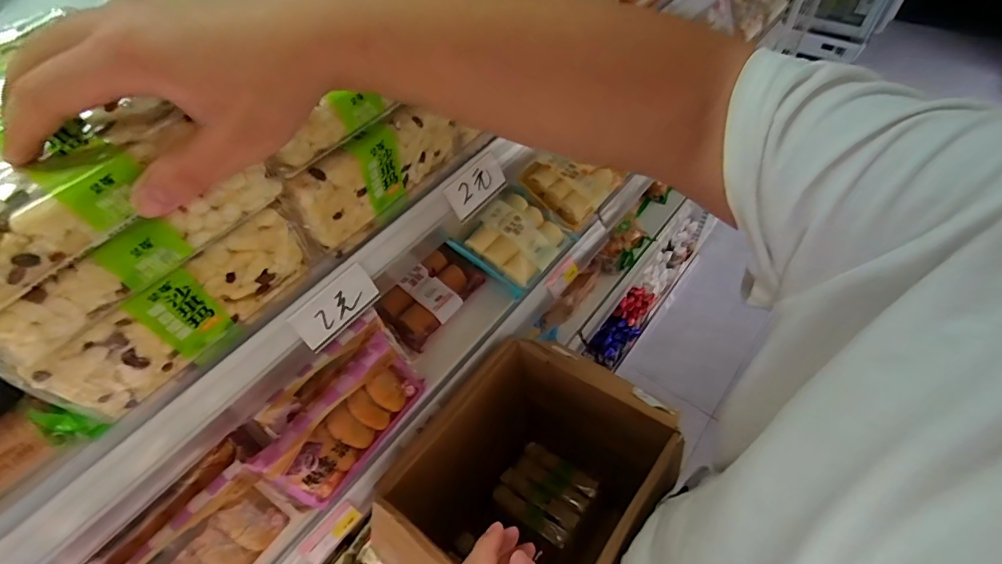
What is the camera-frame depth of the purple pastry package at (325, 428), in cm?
55.0
